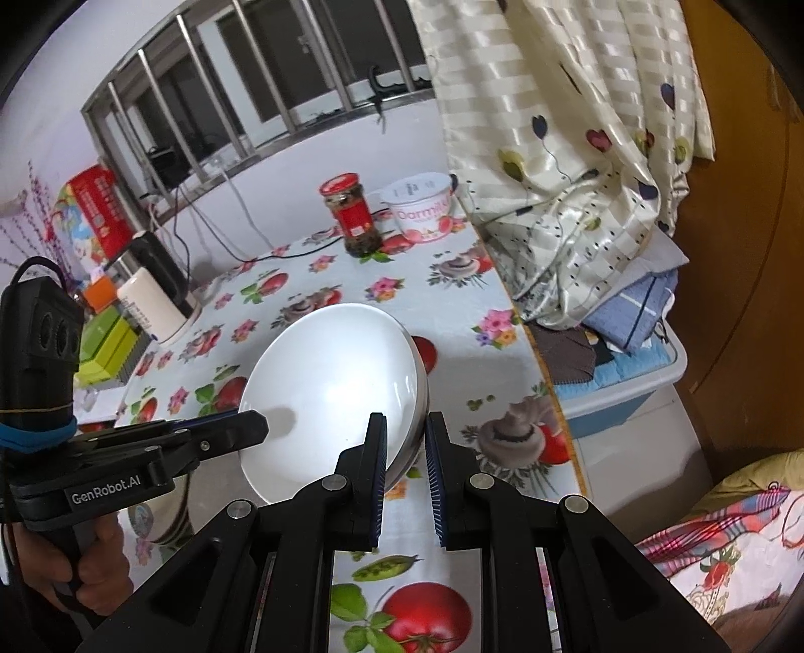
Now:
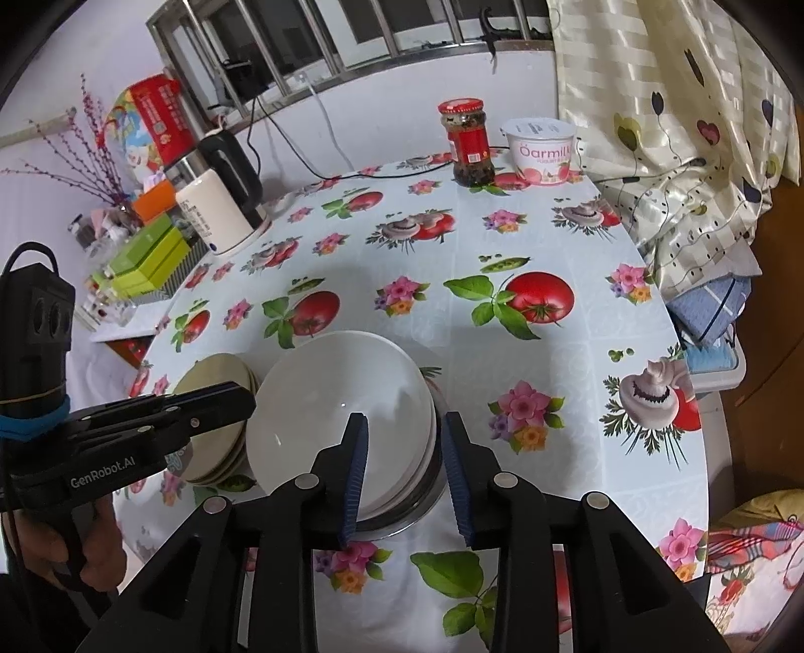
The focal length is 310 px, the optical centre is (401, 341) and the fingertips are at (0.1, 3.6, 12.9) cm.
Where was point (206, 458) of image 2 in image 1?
[163, 523]
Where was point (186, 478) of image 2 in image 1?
[151, 540]
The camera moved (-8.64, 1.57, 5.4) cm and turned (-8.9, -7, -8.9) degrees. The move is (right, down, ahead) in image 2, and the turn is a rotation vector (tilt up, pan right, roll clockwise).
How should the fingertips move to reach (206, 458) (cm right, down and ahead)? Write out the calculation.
In image 1: (163, 523)
Lens distortion: too large to triangulate
Estimated depth ≈ 23.5 cm
Right of the camera ≈ -18.3 cm
Down from the camera ≈ 11.0 cm
From the fingertips = (right, down, depth) − fingertips = (-18.3, 11.0, 23.5) − (0.1, 3.6, 12.9) = (-18.4, 7.4, 10.6) cm
Between the fingers? no
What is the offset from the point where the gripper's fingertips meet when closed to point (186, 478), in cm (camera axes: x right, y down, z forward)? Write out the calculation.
In image 1: (151, 540)
Lens distortion: too large to triangulate
Estimated depth ≈ 22.4 cm
Right of the camera ≈ -20.8 cm
Down from the camera ≈ 13.2 cm
From the fingertips = (right, down, depth) − fingertips = (-20.8, 13.2, 22.4) − (0.1, 3.6, 12.9) = (-20.9, 9.6, 9.5) cm
Between the fingers? no
